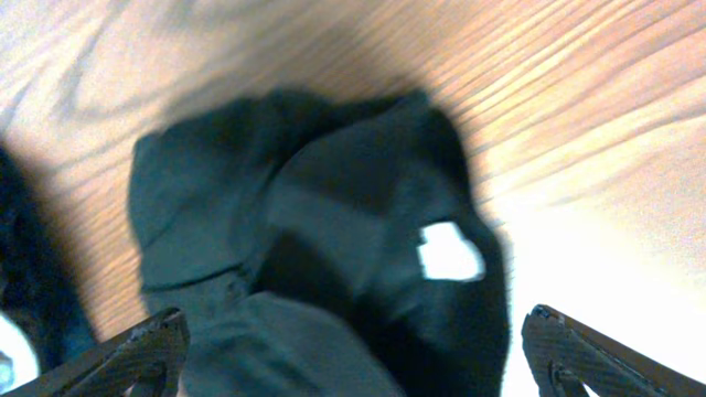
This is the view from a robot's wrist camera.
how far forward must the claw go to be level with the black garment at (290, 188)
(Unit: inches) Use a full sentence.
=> To be level with the black garment at (290, 188), the gripper must still advance 5.3 inches.
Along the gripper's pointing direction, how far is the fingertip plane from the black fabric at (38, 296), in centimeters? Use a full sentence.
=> The remaining forward travel before the fingers are even with the black fabric at (38, 296) is 12.1 centimeters.
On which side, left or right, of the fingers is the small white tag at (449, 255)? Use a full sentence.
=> Relative to my fingers, the small white tag at (449, 255) is on my right.
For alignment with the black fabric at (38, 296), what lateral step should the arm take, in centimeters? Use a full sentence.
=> Lining my fingers up with the black fabric at (38, 296) takes a sideways move of 22.2 centimeters to the left.
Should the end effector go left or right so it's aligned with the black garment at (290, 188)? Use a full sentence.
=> With the gripper as reference, the black garment at (290, 188) sits to the left.
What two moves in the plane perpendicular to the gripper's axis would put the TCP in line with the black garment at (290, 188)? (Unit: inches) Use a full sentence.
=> The in-plane displacement from the gripper axis to the black garment at (290, 188) amounts to 1.6 inches to the left and 0.8 inches down.
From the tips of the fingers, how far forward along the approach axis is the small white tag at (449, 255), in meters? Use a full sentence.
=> Looking down the gripper's axis, the fingertips are behind the small white tag at (449, 255) by 0.115 meters.
